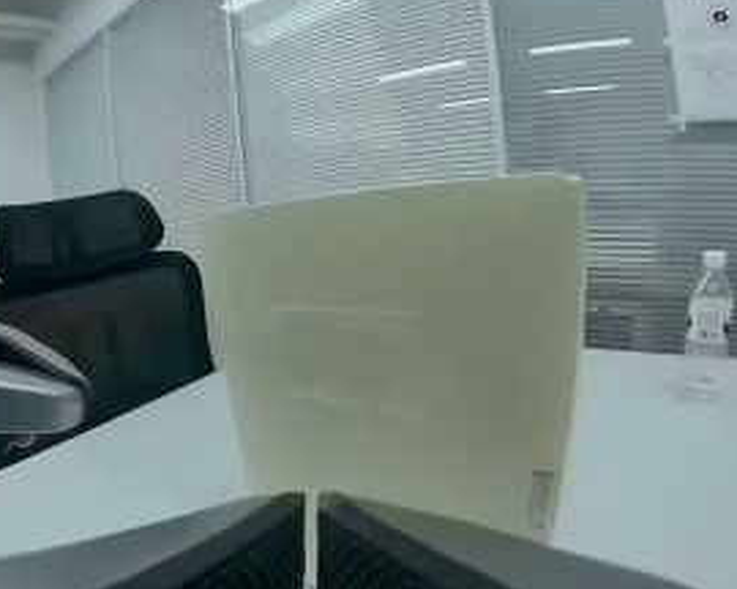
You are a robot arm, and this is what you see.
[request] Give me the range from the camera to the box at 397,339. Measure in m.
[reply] approx. 0.220m
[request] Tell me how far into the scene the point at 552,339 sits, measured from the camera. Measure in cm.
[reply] approx. 18.4cm
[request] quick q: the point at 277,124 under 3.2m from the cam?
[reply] yes
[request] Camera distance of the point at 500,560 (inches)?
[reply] approx. 2.8in
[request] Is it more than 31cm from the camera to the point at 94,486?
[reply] yes
